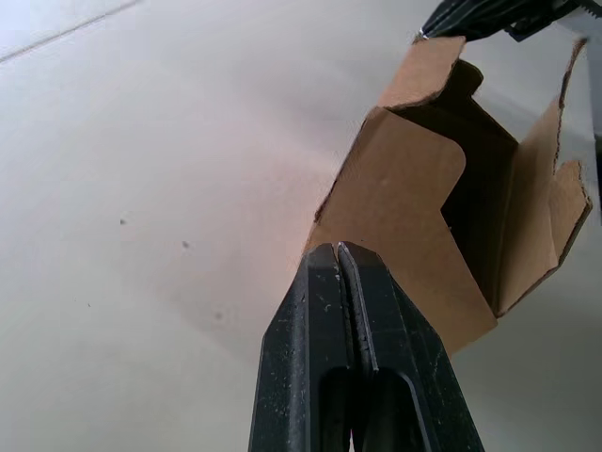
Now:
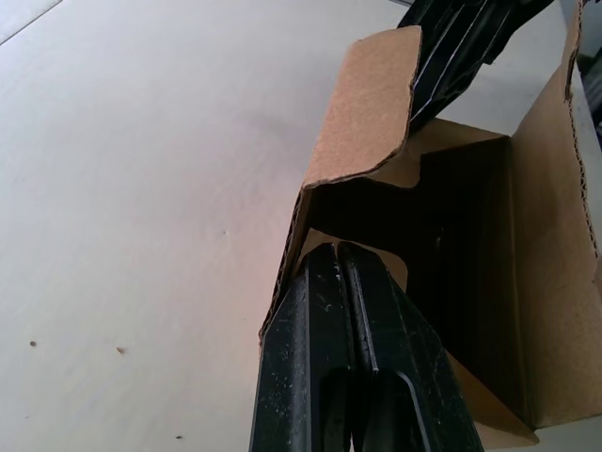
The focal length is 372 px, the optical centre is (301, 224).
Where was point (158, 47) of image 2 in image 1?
[257, 34]
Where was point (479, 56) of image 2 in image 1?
moved
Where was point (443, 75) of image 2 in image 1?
moved
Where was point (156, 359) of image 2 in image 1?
[221, 248]
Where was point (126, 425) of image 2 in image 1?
[193, 284]
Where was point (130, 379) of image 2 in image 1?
[200, 256]
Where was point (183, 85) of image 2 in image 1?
[272, 67]
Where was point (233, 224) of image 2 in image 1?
[294, 175]
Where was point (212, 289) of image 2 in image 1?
[270, 214]
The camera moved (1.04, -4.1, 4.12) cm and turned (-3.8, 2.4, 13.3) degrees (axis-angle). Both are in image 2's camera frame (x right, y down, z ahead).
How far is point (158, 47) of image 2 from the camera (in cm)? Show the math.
Same point in image 1: (257, 34)
Lens distortion: small
Without the rotation = (257, 34) rotated by (3.8, -2.4, -13.3) degrees = (192, 18)
Disparity in x = 192 - 158 = 34 px
Pixels from centre = 192 - 301 = -109 px
Depth = (focal length · move right - pixels from centre · move ahead) / disparity = (372 · 1.04 - (-109) · 4.12) / 34 = (386.88 - (-449.08)) / 34 = 835.96 / 34 = 24.6 cm
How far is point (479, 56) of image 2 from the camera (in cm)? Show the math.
Same point in image 1: it moved, so can't triangulate
Depth by eye ≈ 11.9 cm
